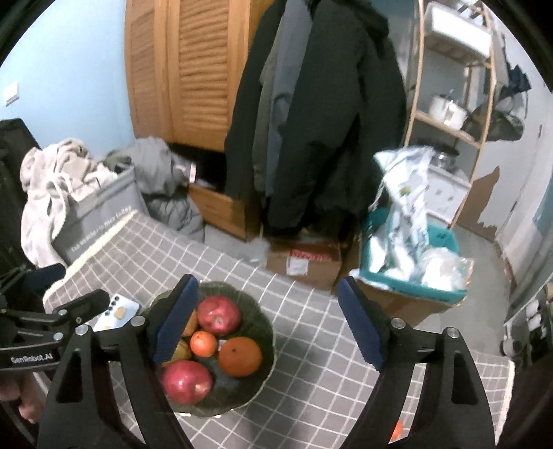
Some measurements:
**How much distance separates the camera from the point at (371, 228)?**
55.1 cm

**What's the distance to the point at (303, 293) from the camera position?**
38.4 cm

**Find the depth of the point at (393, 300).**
48.0 cm

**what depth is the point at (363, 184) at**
52.4 cm

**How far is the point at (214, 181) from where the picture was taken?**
100.2 cm

